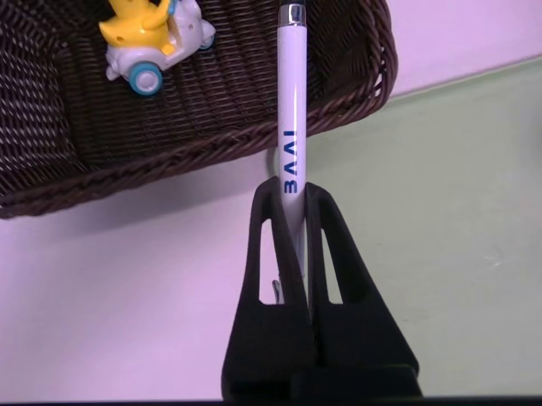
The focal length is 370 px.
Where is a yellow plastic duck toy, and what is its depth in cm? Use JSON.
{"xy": [137, 29], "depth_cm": 26.9}
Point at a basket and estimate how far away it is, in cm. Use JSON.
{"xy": [56, 140], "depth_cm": 31.7}
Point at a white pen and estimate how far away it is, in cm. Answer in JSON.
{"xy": [287, 69], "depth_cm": 11.1}
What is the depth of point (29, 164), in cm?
28.2
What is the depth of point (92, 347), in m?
0.32
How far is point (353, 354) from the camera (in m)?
0.07
